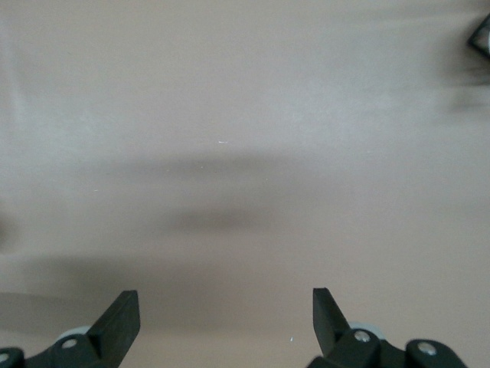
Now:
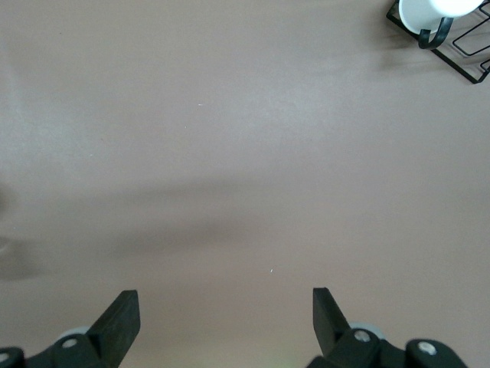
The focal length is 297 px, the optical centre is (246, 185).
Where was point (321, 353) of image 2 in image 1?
on the gripper
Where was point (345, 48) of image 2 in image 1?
[407, 82]
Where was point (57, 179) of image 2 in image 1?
[59, 211]
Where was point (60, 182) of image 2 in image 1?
[63, 215]
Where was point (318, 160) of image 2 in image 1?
[360, 217]
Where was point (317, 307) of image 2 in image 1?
on the gripper
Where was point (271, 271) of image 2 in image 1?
[290, 336]
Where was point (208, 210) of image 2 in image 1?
[223, 261]
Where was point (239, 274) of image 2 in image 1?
[253, 336]
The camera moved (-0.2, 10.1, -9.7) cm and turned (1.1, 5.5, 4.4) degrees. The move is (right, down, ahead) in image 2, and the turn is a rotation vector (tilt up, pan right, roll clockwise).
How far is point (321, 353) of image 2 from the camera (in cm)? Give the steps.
Match in image 1: it moves with the camera, so can't triangulate
Estimated depth: about 67.7 cm
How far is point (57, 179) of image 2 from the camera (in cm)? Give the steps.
Match in image 1: (59, 211)
Lens distortion: small
Without the rotation = (59, 211) rotated by (-1.1, -5.5, -4.4) degrees = (19, 235)
Shift in y = 235 - 179 = 56 px
Pixels from centre = 235 - 185 = 50 px
Depth = (focal length * move down - pixels from centre * move ahead) / shift = (297 * 10.1 - 50 * (-9.7)) / 56 = (2999.7 - (-485)) / 56 = 3484.7 / 56 = 62.2 cm
